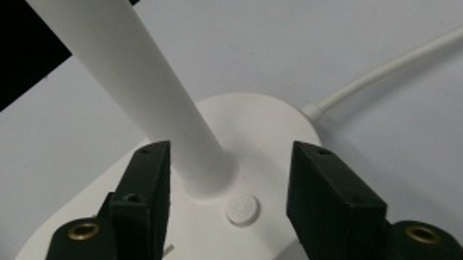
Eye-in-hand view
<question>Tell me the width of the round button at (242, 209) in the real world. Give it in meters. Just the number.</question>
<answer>0.014</answer>
